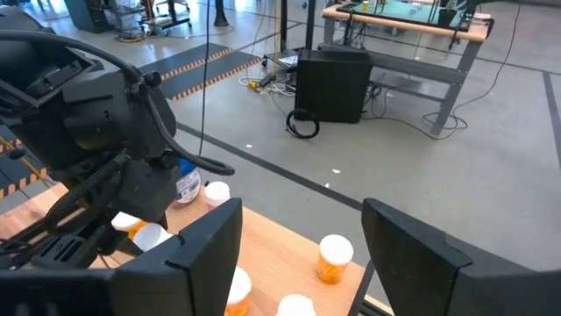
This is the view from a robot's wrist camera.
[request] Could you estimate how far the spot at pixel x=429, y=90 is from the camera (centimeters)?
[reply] 260.3 centimeters.
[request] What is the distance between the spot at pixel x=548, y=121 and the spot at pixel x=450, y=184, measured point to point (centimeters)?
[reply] approx 158.5 centimeters
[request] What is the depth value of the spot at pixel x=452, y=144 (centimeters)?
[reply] The depth is 237.5 centimeters.
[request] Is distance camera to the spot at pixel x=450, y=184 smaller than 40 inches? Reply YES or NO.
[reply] NO
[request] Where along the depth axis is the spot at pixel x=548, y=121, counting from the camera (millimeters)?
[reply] It's 2678 millimeters away.
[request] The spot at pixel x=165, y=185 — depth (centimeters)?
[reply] Around 28.6 centimeters.
